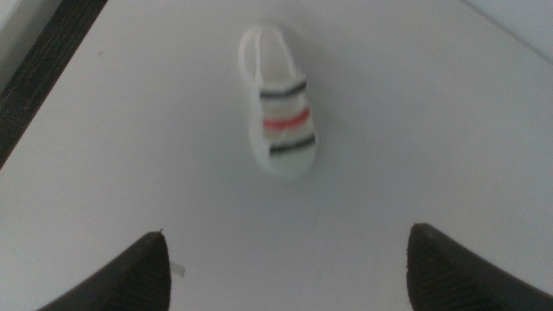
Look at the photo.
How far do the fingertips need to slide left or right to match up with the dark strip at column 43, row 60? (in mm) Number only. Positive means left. 196
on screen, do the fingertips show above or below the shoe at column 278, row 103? below
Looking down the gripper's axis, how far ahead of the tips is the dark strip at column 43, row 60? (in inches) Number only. 9.2
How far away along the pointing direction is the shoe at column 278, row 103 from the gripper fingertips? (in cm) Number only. 23.1
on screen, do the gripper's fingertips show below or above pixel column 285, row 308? above
